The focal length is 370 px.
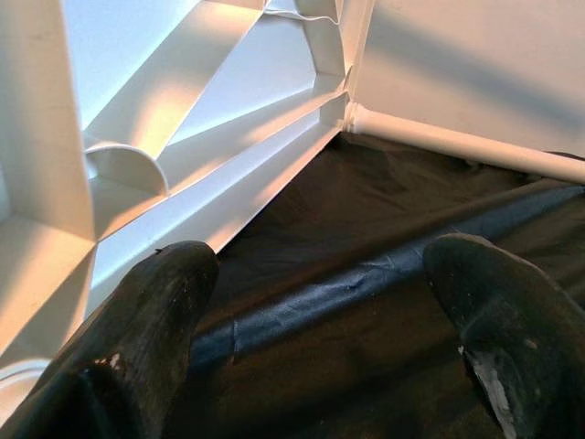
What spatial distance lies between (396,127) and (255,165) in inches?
9.89

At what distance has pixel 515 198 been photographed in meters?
0.363

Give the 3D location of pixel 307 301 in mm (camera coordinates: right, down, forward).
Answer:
(8, 47, 200)

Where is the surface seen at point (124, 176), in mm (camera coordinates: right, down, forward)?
(-65, -14, 142)

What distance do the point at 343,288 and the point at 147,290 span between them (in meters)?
0.158

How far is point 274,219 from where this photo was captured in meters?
0.270

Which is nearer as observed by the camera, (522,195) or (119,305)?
(119,305)

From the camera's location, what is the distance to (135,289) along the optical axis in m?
0.069

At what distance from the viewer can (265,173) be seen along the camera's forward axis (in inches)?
13.23

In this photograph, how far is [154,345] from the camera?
0.064 metres

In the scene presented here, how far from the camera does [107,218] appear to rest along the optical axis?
5.05 inches

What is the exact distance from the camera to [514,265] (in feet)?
0.237

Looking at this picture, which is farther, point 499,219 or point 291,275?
point 499,219

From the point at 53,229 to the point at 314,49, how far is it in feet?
1.081

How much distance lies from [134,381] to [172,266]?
2.4 centimetres

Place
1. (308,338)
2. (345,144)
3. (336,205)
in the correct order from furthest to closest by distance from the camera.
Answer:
1. (345,144)
2. (336,205)
3. (308,338)

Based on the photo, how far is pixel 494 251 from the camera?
0.257 feet
